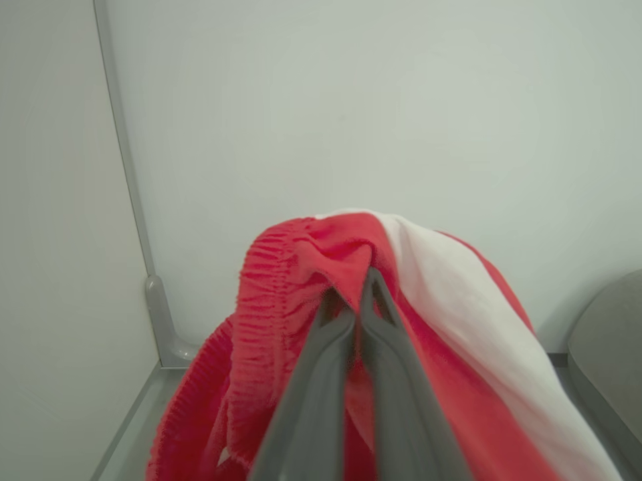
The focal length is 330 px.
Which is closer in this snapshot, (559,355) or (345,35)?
(345,35)

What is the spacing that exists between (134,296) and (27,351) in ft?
0.641

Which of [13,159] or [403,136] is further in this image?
[403,136]

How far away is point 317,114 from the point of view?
0.495 m

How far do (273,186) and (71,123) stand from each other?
0.264m

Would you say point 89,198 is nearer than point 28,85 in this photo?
No

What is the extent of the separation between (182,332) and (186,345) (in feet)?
0.120

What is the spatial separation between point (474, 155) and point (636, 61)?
28.0cm

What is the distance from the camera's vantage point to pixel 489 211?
55.1 centimetres

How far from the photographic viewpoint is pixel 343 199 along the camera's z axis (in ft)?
1.821

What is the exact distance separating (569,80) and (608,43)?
73 mm

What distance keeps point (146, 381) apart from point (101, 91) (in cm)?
46.7

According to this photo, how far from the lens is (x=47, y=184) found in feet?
1.256

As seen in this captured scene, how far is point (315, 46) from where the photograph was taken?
0.452 m

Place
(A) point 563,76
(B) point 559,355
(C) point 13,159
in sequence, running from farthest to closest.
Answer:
(B) point 559,355 → (A) point 563,76 → (C) point 13,159

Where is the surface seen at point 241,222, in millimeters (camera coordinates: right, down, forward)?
(-133, -31, 582)

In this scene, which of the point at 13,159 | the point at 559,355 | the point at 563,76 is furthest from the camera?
the point at 559,355

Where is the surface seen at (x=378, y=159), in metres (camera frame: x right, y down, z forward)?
(0.094, -0.130, 0.520)

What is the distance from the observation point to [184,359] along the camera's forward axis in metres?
0.643

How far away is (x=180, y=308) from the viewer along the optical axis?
66.9cm

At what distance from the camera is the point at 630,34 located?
406 mm

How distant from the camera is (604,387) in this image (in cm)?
53.8

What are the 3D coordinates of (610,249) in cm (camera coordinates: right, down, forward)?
(56.5, 1.9, 57.0)
